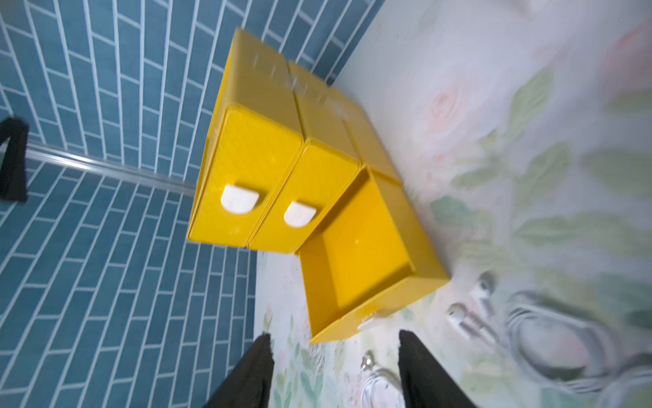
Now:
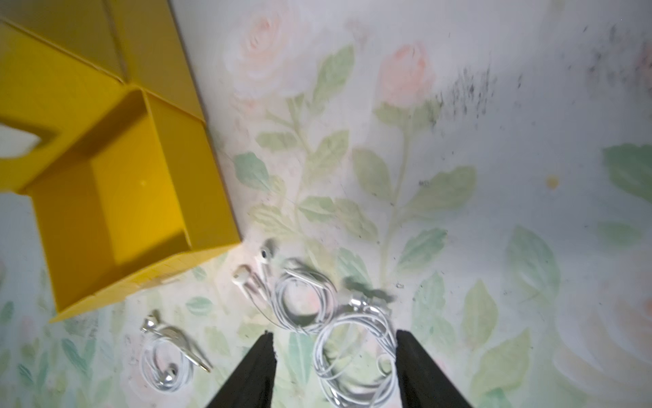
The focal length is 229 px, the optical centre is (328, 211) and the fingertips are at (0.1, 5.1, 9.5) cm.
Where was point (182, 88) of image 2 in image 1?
[386, 164]
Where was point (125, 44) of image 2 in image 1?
[357, 144]
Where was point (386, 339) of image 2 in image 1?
out of view
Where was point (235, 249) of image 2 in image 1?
[443, 288]
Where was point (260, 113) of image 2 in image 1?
[450, 161]
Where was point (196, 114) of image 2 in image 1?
[397, 179]
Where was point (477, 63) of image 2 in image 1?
out of view
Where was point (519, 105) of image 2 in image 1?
out of view
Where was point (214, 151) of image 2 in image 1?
[411, 205]
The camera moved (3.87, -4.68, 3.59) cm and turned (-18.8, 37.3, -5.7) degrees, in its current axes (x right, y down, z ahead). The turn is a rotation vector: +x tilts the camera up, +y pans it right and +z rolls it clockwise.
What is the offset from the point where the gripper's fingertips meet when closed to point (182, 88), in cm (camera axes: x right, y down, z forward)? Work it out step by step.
Same point in image 1: (386, 164)
Lens distortion: small
Without the rotation = (386, 164) rotated by (18.8, -37.3, 5.7) degrees = (236, 68)
Disparity in x = 236 - 182 = 54 px
Pixels from centre = 236 - 328 = -92 px
Depth = (focal length * move right - pixels from centre * move ahead) / disparity = (229 * 3.87 - (-92) * 3.59) / 54 = (886.23 - (-330.28)) / 54 = 1216.51 / 54 = 22.5 cm
Right of the camera ≈ -14.3 cm
Down from the camera ≈ -11.2 cm
From the fingertips = (right, down, depth) - fingertips = (-14.3, -11.2, 22.5) - (0.1, 5.1, 9.5) = (-14.4, -16.3, 13.0) cm
Would closing now pinch that exact spot? no
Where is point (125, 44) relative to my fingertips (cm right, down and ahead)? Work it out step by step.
Same point in image 1: (357, 144)
Lens distortion: small
Without the rotation = (357, 144) rotated by (18.8, -37.3, 5.7) degrees = (198, 24)
Disparity in x = 198 - 125 = 73 px
Pixels from centre = 198 - 328 = -130 px
Depth = (focal length * move right - pixels from centre * move ahead) / disparity = (229 * 3.87 - (-130) * 3.59) / 73 = (886.23 - (-466.7)) / 73 = 1352.93 / 73 = 18.5 cm
Right of the camera ≈ -16.5 cm
Down from the camera ≈ -12.6 cm
From the fingertips = (right, down, depth) - fingertips = (-16.5, -12.6, 18.5) - (0.1, 5.1, 9.5) = (-16.6, -17.7, 9.0) cm
Would closing now pinch that exact spot? no
